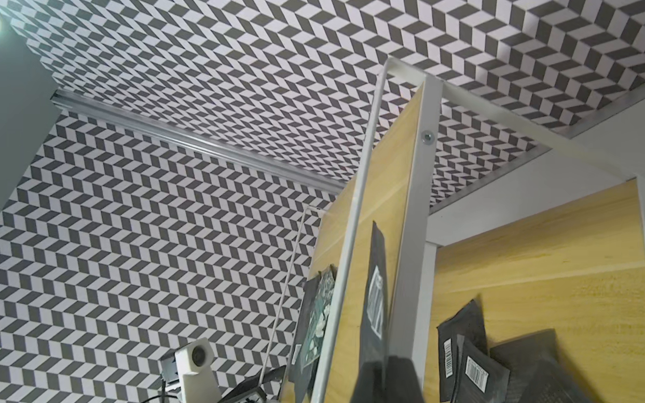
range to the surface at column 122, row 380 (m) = 0.775
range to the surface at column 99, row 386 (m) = 0.765
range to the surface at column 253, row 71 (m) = 0.591
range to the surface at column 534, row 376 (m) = 0.255
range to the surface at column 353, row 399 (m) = 0.075
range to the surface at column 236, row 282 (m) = 0.870
